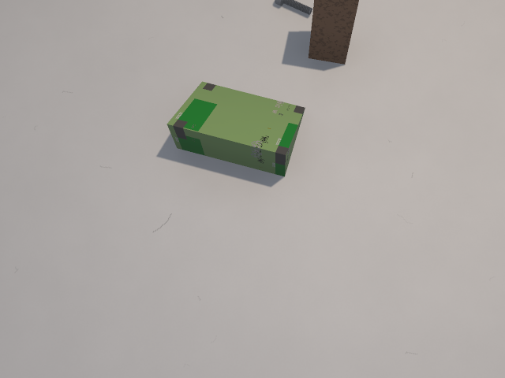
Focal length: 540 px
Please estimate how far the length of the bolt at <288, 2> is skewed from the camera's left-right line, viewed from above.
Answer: 29 deg
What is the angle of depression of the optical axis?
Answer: 70 deg
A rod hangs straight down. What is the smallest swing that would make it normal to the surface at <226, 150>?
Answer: 90 deg
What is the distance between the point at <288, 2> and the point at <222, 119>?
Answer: 10.6 cm
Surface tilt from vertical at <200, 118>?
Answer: 56 deg
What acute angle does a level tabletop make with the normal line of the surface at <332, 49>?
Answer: 0 deg
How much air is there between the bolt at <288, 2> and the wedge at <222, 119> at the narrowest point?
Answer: 6.7 cm
